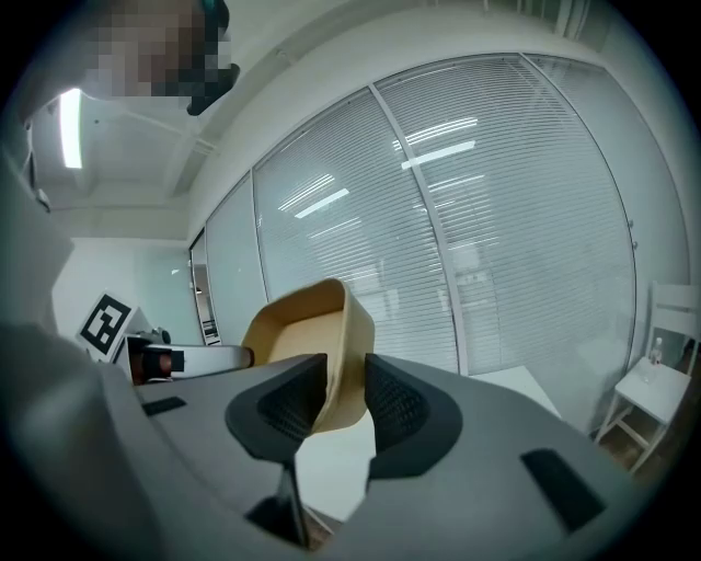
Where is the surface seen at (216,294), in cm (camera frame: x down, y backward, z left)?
(17.7, -144.3, 140.9)

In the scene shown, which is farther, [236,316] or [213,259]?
[213,259]

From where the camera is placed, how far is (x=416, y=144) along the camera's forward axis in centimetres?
60.9

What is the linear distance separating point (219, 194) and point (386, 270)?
1845 mm

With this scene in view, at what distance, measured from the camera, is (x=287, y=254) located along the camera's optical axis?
961 millimetres

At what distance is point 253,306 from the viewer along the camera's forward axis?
112.5 cm

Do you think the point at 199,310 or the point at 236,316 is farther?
the point at 199,310

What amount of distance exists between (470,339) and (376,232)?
61.5cm

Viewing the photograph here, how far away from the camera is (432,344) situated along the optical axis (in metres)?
0.649

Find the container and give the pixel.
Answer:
(301, 330)

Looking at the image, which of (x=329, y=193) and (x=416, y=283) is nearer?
(x=416, y=283)

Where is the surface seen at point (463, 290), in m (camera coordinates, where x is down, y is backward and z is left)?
(0.055, -0.585, -0.448)

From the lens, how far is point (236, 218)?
1.209 meters

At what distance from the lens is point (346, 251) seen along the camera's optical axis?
798 mm

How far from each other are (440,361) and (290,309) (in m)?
0.736

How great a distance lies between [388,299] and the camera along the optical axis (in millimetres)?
726

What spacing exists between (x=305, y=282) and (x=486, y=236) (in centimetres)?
89.7

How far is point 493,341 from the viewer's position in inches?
20.95
